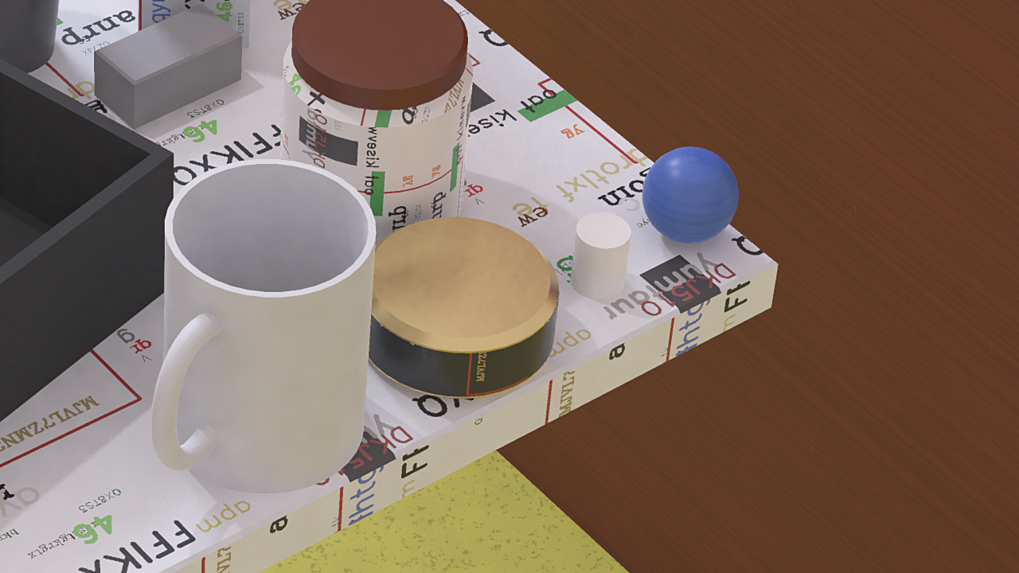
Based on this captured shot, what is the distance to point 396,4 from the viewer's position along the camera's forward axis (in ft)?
5.007

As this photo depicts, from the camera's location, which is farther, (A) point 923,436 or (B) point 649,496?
(B) point 649,496

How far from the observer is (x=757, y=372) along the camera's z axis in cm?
206.5

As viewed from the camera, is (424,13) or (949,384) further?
(949,384)

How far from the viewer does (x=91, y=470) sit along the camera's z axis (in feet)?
4.729

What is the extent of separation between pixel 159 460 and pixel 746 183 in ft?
2.071

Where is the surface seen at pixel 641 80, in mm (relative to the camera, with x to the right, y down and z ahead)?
(76, -119, 2043)

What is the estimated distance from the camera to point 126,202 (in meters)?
1.464

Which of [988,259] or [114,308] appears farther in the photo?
[988,259]

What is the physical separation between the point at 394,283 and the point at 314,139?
7.5cm

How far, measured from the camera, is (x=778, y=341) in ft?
6.677

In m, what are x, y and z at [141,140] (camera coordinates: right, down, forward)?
(-0.155, -0.061, 1.483)

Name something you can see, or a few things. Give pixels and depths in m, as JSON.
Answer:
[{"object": "block", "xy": [167, 65], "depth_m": 1.597}, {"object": "ball", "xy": [690, 195], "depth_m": 1.544}]

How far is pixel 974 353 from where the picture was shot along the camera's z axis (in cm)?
189.5

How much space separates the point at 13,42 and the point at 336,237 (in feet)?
0.820

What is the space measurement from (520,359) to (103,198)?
0.187 m

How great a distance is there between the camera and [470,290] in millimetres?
1488

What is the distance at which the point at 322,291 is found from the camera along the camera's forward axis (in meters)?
1.373
